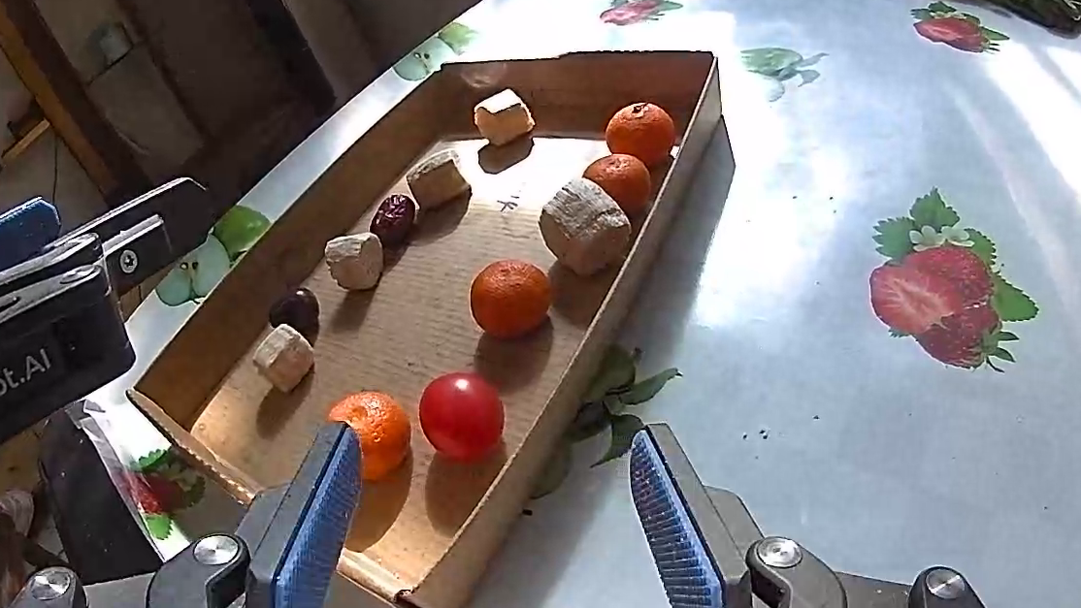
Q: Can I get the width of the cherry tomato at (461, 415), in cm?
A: ~3.0 cm
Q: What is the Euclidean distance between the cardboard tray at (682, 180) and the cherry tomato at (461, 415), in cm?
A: ~14.5 cm
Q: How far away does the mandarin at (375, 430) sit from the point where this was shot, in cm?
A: ~20.5 cm
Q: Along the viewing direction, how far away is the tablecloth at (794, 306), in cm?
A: ~20.8 cm
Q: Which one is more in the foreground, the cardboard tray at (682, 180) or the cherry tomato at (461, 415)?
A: the cherry tomato
